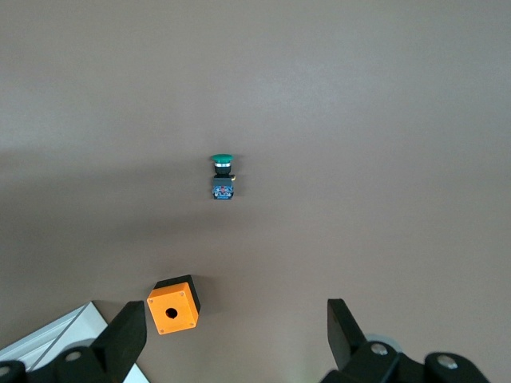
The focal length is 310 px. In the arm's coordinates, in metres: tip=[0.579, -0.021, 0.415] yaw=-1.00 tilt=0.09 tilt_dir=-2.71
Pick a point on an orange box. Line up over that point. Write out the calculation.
Orange box: pixel (172, 301)
Going straight down, the gripper lands at: (251, 179)
Error right in the image ≈ -0.146 m
Error up in the image ≈ -0.214 m
Image right, in the arm's axes = (cos(yaw), sin(yaw)) = (cos(-1.00), sin(-1.00)) = (0.540, -0.841)
Image up, in the arm's axes = (-sin(yaw), cos(yaw)) = (0.841, 0.540)
Move = error right × image right + error up × image up = -0.146 × (0.540, -0.841) + (-0.214) × (0.841, 0.540) = (-0.259, 0.007) m
Target = tip + move = (0.579, -0.021) + (-0.259, 0.007) = (0.320, -0.014) m
Length of the move = √((-0.259)² + 0.007²) = 0.259 m
Already lined up (within 0.02 m)? 0.259 ≥ 0.02, so no
